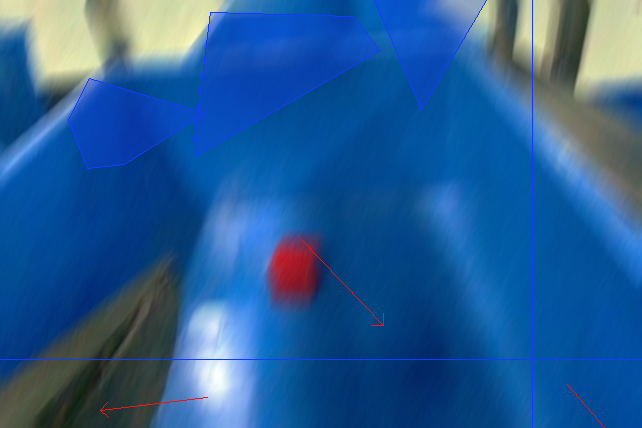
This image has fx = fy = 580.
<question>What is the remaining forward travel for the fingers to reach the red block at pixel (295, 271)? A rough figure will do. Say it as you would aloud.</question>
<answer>Twenty-nine centimetres.</answer>
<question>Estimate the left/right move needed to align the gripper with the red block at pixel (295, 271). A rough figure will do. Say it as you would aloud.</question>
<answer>Left by seven centimetres.</answer>
